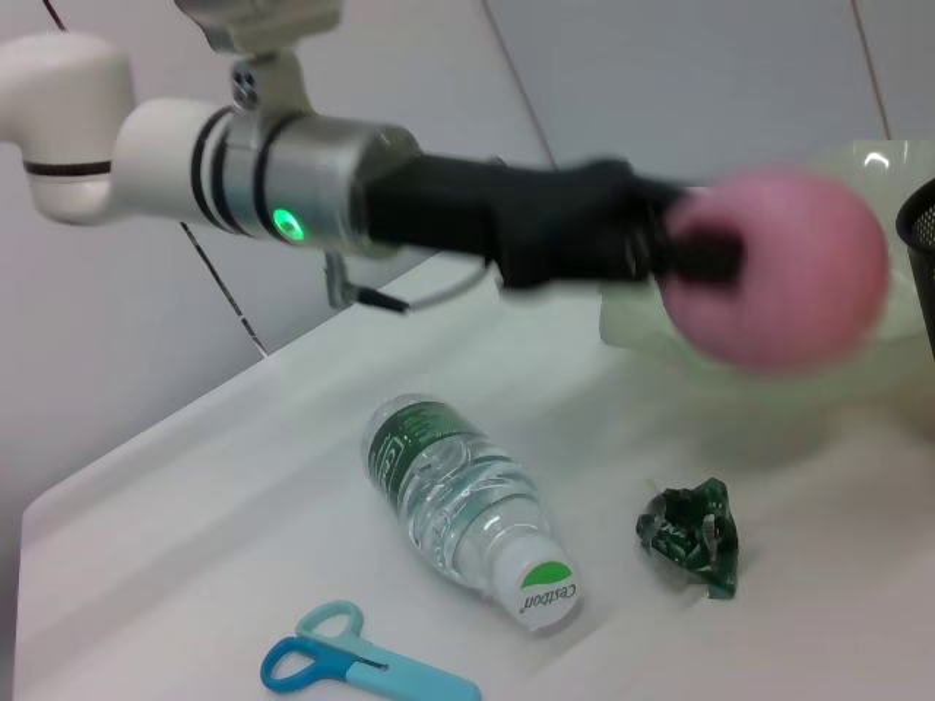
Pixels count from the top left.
Q: Grasp planning: width of the bottle?
A: ~5.7 centimetres
Q: In three-dimensional space, how far apart are the bottle at (462, 500) and the green label at (420, 424)?
A: ~7.1 centimetres
Q: For this image, determine the depth of the bottle.
A: ~37.0 centimetres
Q: How far does the camera sit from the scissors?
A: ~38.7 centimetres
Q: What's the depth of the green label at (420, 424) in this frame?
A: ~43.2 centimetres
